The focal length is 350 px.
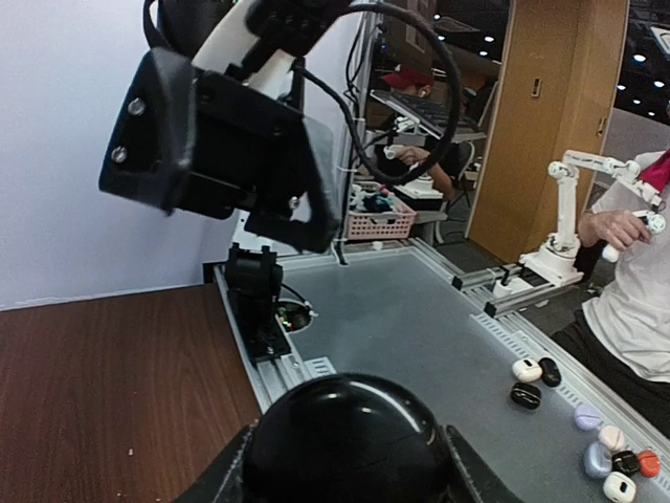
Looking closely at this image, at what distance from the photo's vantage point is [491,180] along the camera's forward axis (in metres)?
2.272

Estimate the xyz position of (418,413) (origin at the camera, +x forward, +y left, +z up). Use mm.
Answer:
(74, -17, -34)

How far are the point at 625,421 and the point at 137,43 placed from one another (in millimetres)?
1102

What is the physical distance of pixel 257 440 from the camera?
7.4 cm

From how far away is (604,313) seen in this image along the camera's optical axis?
0.718 meters

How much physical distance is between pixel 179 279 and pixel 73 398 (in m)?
0.372

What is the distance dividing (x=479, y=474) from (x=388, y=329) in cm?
58.2

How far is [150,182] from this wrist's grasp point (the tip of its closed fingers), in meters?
0.098

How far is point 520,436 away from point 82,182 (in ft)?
2.819

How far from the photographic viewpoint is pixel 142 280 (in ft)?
2.184

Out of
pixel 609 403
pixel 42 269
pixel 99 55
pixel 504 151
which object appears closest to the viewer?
pixel 99 55

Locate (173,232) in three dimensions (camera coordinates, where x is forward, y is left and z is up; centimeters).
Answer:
(66.0, 34.9, 6.1)

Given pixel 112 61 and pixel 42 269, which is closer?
pixel 112 61

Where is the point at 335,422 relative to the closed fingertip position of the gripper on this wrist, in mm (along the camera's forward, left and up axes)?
(-24, 3, 19)

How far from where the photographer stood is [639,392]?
602 mm

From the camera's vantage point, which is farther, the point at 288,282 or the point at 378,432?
the point at 288,282

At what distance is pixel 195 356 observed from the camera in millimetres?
505

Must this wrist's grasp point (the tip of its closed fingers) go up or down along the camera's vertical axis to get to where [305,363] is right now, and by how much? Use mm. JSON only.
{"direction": "down", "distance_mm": 104}

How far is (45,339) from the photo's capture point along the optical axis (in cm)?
44.9

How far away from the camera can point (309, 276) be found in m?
0.766

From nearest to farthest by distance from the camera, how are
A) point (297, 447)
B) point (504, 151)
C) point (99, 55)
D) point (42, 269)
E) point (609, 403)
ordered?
1. point (297, 447)
2. point (99, 55)
3. point (609, 403)
4. point (42, 269)
5. point (504, 151)

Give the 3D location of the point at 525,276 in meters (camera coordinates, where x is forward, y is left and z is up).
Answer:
(0.860, -0.484, -0.037)

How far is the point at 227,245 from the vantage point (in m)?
0.737

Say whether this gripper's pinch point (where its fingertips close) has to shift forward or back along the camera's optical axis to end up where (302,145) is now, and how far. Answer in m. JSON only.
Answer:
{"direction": "forward", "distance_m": 0.060}

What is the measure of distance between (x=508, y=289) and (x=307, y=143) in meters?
0.769

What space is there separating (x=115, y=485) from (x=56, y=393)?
0.186m
